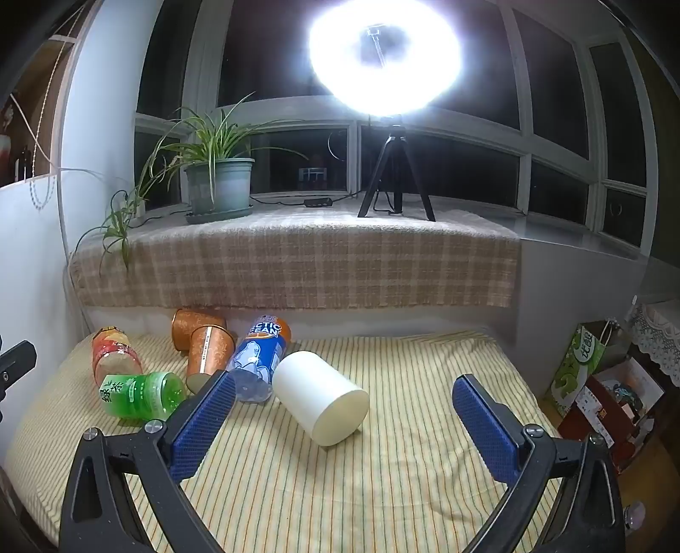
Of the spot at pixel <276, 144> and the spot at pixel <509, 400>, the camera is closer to the spot at pixel <509, 400>.
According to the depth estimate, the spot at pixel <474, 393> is 8.9cm from the camera.
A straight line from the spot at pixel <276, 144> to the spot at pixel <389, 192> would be 55.1cm long.
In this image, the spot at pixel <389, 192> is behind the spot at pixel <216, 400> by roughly 98.3cm.
